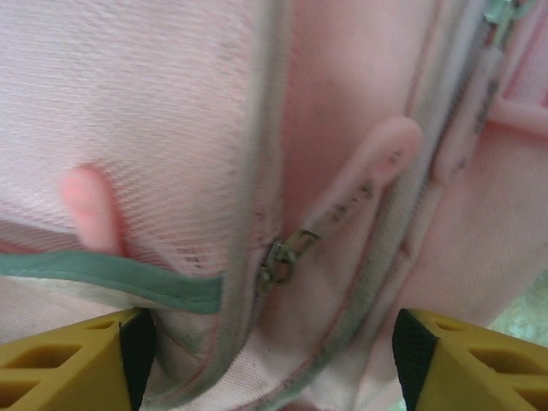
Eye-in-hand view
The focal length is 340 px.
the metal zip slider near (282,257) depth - 86 millimeters
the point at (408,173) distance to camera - 79 millimeters
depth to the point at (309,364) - 101 millimeters
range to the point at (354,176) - 76 millimeters
